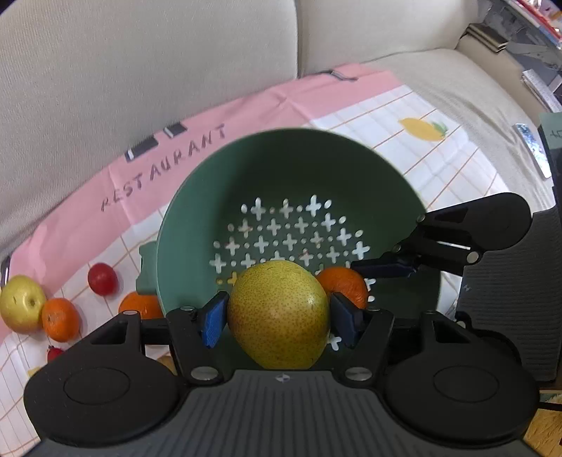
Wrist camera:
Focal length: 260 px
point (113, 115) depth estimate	9.5in
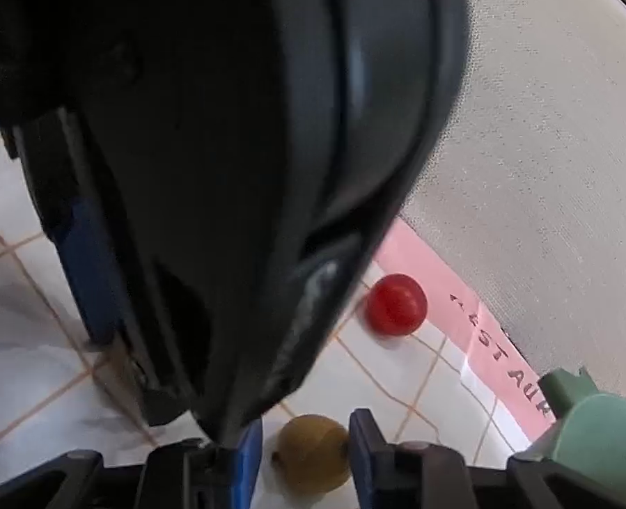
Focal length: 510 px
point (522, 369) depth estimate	13.5in
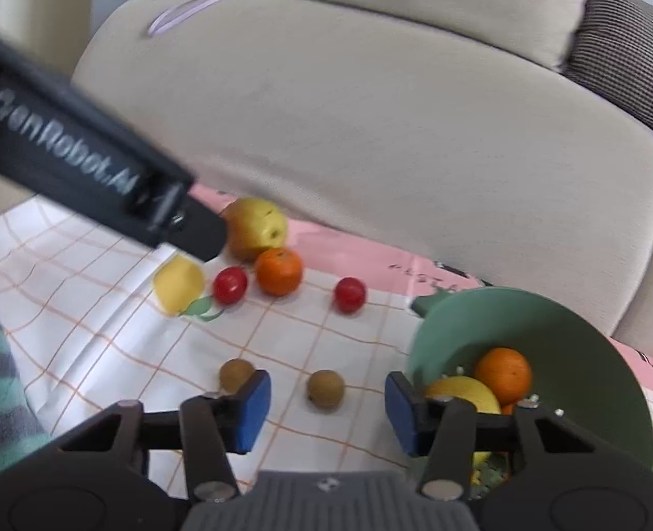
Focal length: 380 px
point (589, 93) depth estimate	16.5in
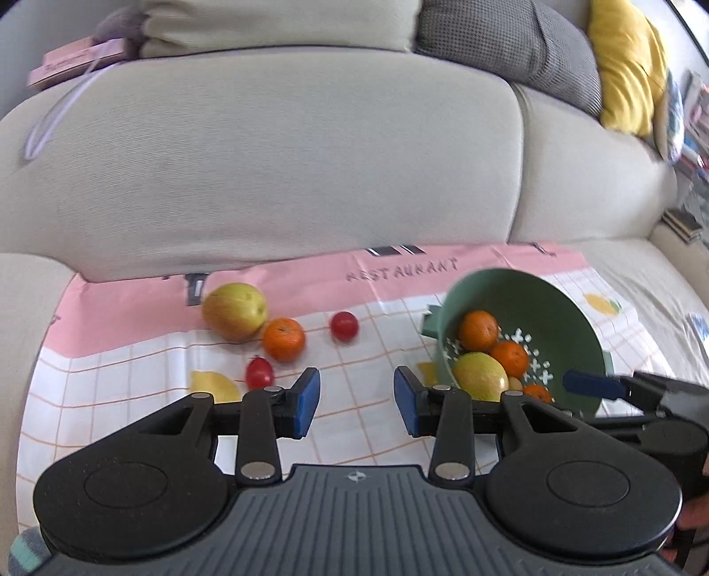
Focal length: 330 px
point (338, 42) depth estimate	14.6in
